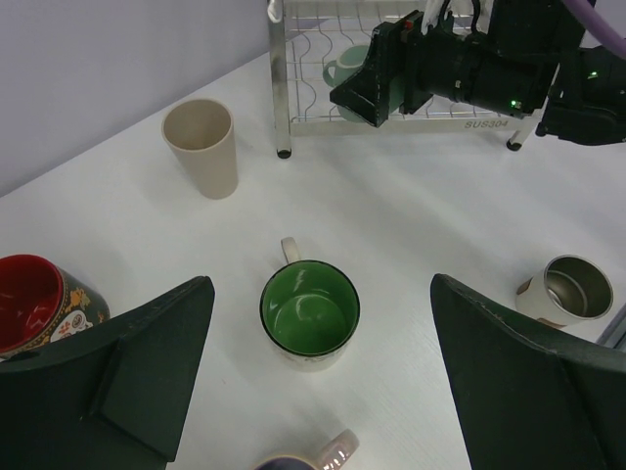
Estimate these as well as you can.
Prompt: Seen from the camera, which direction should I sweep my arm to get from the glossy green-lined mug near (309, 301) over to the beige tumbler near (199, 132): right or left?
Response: left

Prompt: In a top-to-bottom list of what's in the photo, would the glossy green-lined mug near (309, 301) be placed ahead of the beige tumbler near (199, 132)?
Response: no

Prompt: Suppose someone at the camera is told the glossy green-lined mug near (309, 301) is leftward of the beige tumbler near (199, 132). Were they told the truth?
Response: no

